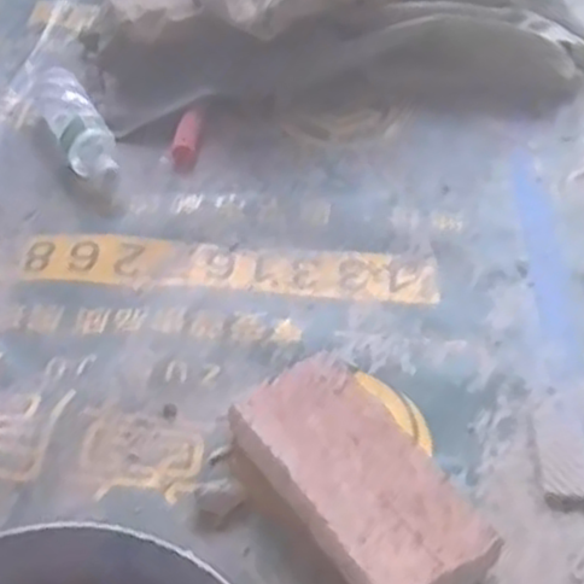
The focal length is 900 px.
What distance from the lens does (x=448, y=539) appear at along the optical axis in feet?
2.19

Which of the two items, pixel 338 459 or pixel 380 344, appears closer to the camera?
pixel 338 459

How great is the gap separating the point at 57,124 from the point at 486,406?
585mm

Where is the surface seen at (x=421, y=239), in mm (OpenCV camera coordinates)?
(136, -56, 956)

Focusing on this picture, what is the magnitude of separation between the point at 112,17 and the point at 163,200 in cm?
27.5

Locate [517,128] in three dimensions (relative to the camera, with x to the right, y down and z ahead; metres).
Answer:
(0.265, -0.194, 1.074)

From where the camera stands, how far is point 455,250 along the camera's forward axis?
94.3cm

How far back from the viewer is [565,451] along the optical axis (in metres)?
0.78

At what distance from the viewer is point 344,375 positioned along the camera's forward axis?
0.78 m

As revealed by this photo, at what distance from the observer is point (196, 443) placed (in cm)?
78.2

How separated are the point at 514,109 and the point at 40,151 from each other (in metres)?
0.57

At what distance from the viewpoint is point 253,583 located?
2.295 ft

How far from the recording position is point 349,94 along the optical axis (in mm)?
1079

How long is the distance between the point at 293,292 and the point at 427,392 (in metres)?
0.17

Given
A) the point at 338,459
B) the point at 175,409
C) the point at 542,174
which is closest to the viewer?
the point at 338,459

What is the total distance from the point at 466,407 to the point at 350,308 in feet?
0.49

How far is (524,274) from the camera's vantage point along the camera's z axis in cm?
92.1

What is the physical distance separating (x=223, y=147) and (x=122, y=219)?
0.496 ft

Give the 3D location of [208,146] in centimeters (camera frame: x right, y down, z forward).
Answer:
(-9.7, -16.9, 103.7)

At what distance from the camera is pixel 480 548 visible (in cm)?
66.4

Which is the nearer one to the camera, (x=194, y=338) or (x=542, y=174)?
(x=194, y=338)

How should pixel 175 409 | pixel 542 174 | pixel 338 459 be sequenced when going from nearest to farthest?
pixel 338 459, pixel 175 409, pixel 542 174

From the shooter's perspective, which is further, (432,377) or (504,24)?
(504,24)
